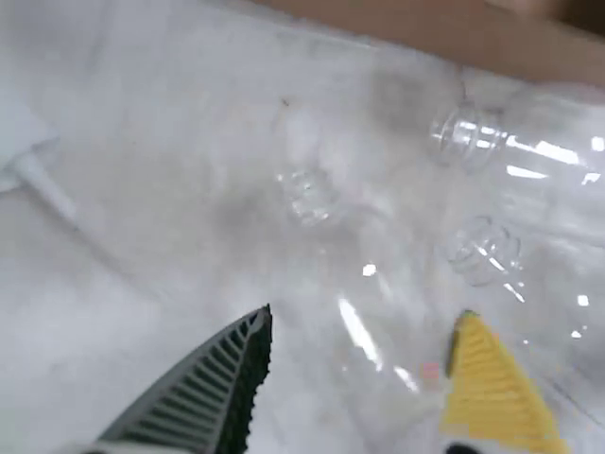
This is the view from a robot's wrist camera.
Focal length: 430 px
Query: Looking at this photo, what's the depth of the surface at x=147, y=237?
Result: About 13.7 cm from the camera.
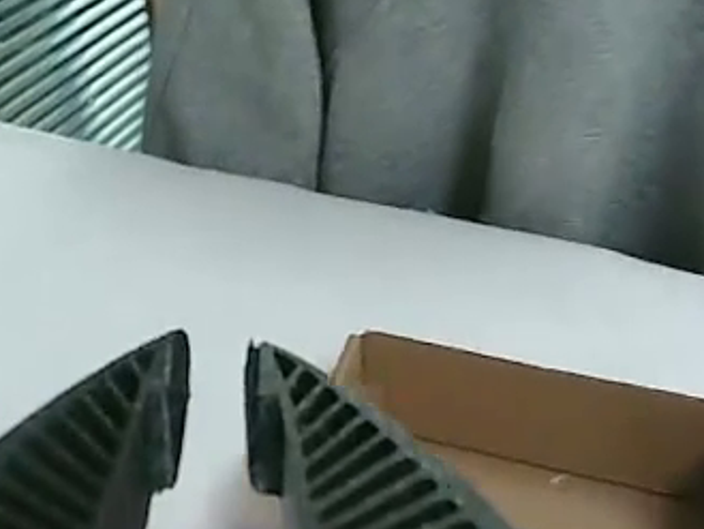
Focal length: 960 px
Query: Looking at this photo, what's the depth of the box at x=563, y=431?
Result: About 39.1 cm from the camera.
